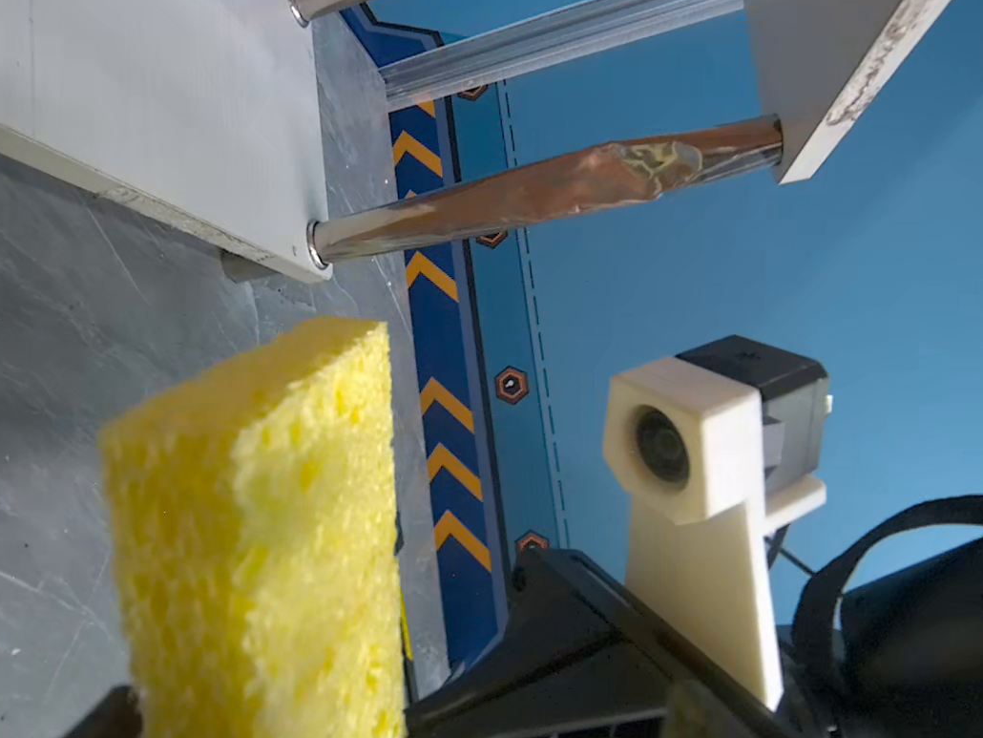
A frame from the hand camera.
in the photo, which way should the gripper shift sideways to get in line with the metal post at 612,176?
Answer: Right
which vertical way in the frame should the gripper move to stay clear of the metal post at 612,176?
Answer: Down
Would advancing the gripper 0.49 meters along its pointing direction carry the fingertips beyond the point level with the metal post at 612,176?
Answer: Yes
